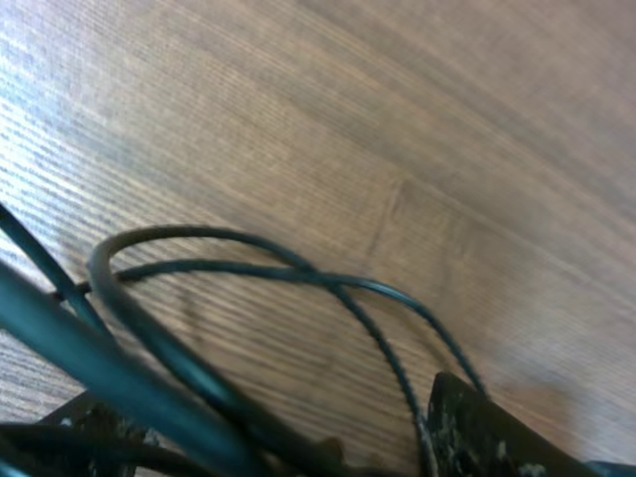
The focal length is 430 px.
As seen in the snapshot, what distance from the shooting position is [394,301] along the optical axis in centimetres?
16.6

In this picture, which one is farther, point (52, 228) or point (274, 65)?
point (274, 65)

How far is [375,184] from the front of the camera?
17.1 centimetres

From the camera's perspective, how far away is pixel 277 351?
145 millimetres

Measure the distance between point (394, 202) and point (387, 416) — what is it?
0.081 metres

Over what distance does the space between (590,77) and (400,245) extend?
158 millimetres

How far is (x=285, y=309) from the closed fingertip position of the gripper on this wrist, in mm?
55

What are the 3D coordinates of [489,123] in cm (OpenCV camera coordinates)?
(7.8, -5.3, 20.1)

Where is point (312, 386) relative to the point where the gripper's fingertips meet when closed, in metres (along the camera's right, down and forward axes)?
(0.004, 0.017, 0.053)

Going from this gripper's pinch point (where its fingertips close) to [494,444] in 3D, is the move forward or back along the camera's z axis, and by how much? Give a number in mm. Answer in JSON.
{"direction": "back", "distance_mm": 24}

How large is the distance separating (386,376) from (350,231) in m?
0.056

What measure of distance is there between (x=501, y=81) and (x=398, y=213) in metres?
0.092

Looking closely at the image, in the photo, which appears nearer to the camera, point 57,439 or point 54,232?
point 57,439

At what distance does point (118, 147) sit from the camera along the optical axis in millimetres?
134

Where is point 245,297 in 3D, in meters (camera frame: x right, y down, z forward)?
(-0.024, 0.020, 0.144)

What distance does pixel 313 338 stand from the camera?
151 mm

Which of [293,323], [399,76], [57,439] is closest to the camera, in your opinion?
[57,439]

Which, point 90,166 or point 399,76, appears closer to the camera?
point 90,166

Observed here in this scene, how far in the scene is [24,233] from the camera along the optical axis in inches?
4.72

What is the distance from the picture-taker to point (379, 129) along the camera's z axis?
17.6 centimetres

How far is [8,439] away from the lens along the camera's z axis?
5.8cm

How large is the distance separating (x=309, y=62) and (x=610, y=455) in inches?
8.54

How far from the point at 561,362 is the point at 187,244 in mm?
170

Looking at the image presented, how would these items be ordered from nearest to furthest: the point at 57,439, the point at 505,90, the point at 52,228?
the point at 57,439, the point at 52,228, the point at 505,90

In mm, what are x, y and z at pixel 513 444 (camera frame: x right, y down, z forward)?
(30, 31, 66)

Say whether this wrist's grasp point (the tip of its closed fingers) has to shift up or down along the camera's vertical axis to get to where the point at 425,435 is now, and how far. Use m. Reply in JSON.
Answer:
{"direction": "down", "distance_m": 0.040}

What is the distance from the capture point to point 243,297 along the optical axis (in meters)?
0.143
